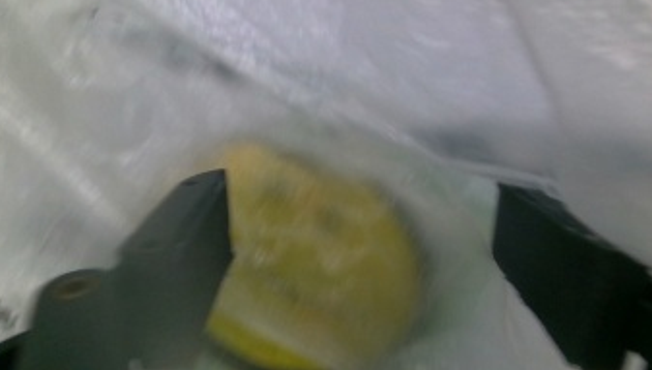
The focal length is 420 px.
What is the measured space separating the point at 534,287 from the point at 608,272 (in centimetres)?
2.0

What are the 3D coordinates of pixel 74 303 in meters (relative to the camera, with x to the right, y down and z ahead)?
(-0.036, 0.017, 0.061)

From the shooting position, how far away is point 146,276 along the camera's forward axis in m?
0.07

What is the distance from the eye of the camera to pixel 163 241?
2.78 inches

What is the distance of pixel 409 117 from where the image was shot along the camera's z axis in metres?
0.18

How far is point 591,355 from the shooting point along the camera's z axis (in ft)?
0.24

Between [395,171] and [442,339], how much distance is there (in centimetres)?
6.7

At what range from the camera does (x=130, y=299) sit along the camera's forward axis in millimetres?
65

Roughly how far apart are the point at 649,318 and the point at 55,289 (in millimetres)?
93

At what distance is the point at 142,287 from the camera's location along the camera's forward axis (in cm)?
6.6

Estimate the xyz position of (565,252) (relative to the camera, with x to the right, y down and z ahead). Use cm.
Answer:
(4.4, 1.2, 7.8)

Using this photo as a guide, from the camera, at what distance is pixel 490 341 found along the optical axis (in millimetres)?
154

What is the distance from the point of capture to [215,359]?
12.9cm

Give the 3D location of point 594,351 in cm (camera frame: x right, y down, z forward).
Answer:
(4.7, 2.9, 7.4)

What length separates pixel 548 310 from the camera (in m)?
0.08
